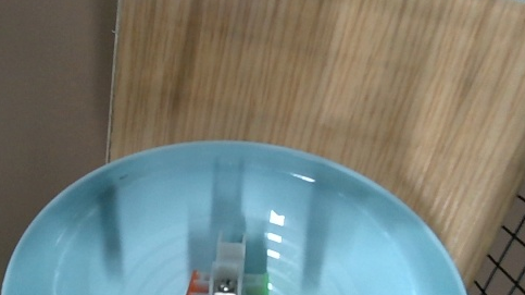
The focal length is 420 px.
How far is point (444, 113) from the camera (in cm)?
14.6
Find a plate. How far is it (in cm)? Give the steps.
Location: (115, 246)
Edge pixels: (2, 291), (464, 291)
Apparent span = 464 - 2 = 462 px
Actual span ≈ 16.9 cm
Depth = focal length · actual span / apparent span = 420 · 16.9 / 462 = 15.4 cm
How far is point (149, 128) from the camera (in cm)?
15.4
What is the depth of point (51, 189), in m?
0.339
